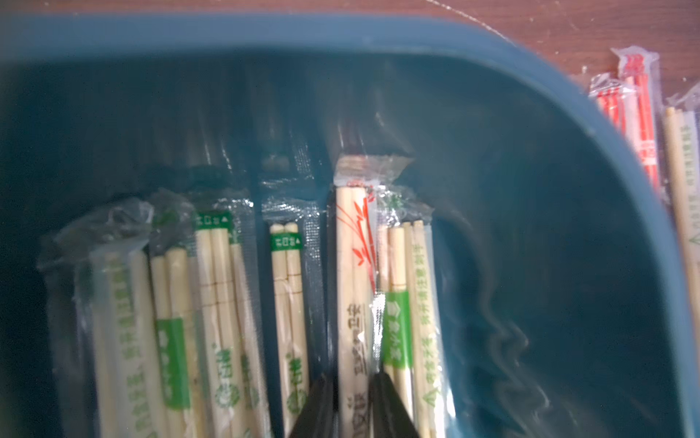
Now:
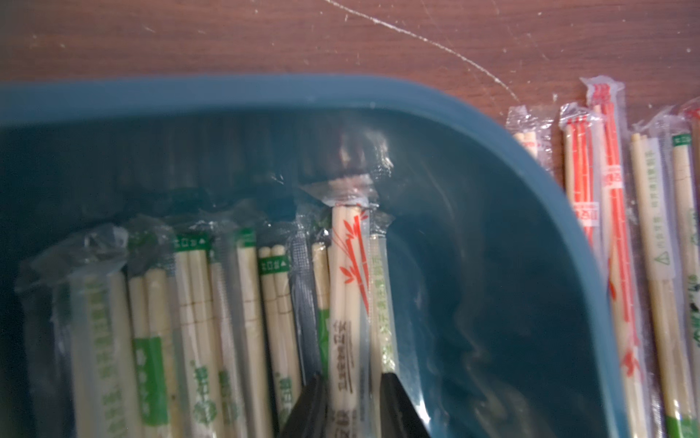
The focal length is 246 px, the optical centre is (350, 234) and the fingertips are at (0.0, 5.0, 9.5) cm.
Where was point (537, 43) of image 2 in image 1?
[566, 12]
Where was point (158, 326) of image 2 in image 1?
[180, 308]
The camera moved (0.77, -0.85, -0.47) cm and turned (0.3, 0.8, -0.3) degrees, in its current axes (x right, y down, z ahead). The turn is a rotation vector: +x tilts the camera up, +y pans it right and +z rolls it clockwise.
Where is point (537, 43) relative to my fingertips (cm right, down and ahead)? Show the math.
Same point in image 1: (566, 12)
Lens distortion: small
Corrected for the turn = (566, 12) rotated by (-0.3, -0.8, 0.3) degrees = (560, 18)
Disparity in y = 18 − 43 = -25 px
Pixels from centre = 18 − 234 = -216 px
Depth = (focal length × move down − pixels from centre × move ahead) ÷ disparity = (246 × (-0.85) − (-216) × (-0.47)) ÷ (-25) = (-209.1 − 101.52) ÷ (-25) = -310.62 ÷ (-25) = 12.4 cm
Right of the camera ≈ 9.4 cm
Down from the camera ≈ -9.0 cm
Offset = (right, down, depth) − fingertips = (9.4, -9.0, 12.4) − (0.0, 5.0, 9.5) = (9.4, -14.0, 2.9) cm
Between the fingers? no
